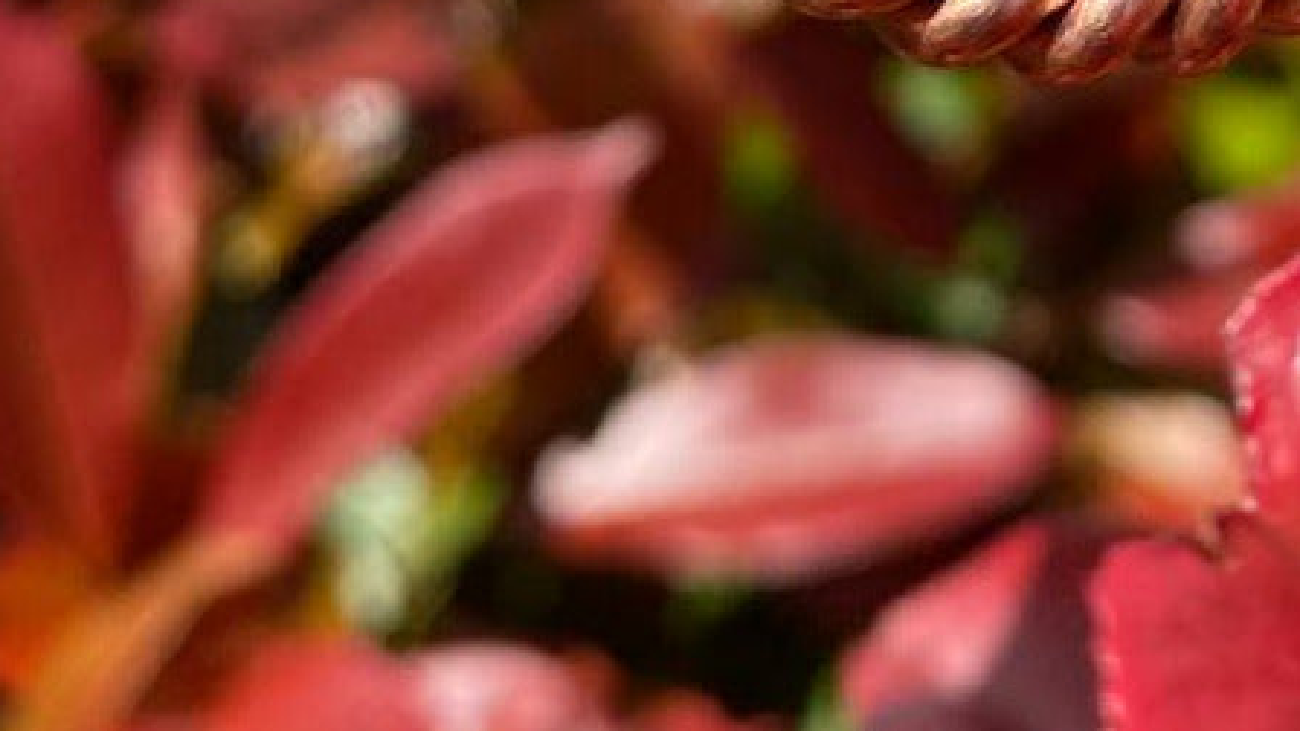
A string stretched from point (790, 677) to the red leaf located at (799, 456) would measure 3 inches.
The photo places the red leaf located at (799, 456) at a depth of 20 inches.
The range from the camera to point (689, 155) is 22 inches.
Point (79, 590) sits 18 inches from the camera.
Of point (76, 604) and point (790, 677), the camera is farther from point (790, 677).
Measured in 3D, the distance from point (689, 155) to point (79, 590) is 4 inches.
